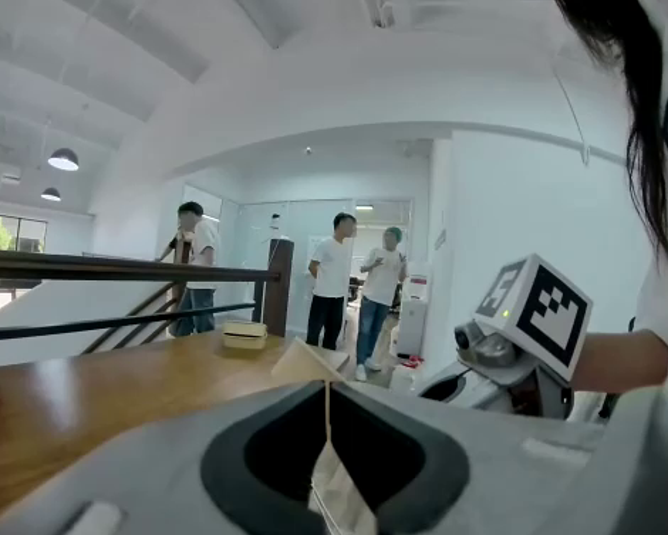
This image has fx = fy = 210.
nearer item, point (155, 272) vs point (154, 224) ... point (155, 272)
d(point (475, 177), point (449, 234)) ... 44cm
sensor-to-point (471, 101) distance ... 125cm
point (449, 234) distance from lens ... 147cm
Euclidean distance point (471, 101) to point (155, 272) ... 224cm
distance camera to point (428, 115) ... 133cm
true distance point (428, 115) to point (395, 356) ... 258cm
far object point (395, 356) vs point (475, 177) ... point (395, 356)
